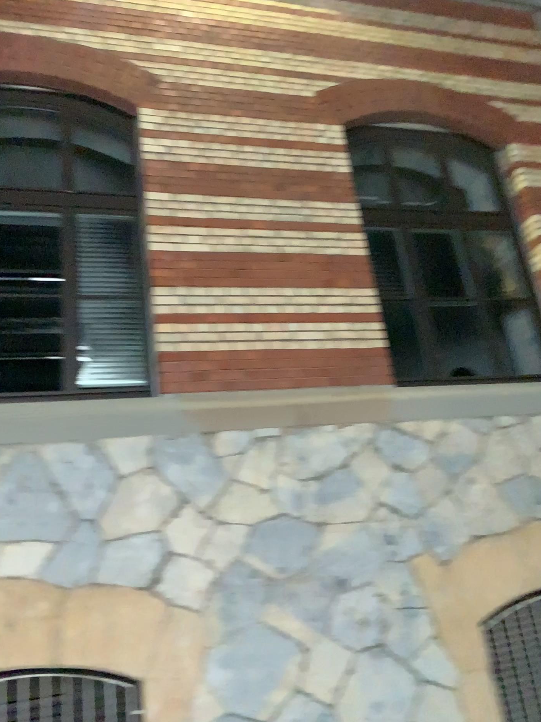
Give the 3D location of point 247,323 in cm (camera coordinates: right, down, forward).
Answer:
(-16, -26, 438)

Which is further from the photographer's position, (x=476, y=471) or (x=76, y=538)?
(x=476, y=471)

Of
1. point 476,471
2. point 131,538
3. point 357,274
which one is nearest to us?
point 131,538

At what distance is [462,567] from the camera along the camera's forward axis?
13.0 feet

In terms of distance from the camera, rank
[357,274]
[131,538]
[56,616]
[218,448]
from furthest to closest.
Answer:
[357,274] → [218,448] → [131,538] → [56,616]

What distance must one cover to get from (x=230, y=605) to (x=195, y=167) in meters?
3.15

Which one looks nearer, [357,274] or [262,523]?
[262,523]

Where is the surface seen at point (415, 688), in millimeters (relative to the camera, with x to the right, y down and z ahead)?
(845, 1908, 3635)

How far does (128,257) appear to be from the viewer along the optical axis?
15.3 feet

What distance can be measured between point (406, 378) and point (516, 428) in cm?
86

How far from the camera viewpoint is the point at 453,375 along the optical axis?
4943mm

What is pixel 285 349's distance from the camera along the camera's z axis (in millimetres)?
4366

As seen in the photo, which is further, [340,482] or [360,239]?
[360,239]

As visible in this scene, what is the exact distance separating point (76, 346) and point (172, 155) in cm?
167

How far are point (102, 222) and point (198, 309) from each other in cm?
111

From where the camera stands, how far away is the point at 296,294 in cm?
456

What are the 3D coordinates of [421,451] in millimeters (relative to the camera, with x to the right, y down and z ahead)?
(1028, 614, 4227)

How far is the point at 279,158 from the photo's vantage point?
4969 mm

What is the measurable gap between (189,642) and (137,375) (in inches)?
71.9

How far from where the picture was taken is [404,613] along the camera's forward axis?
12.4 ft

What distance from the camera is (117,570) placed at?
3.48 metres

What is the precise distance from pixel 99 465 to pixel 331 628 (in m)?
1.66

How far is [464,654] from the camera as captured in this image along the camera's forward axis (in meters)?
3.77
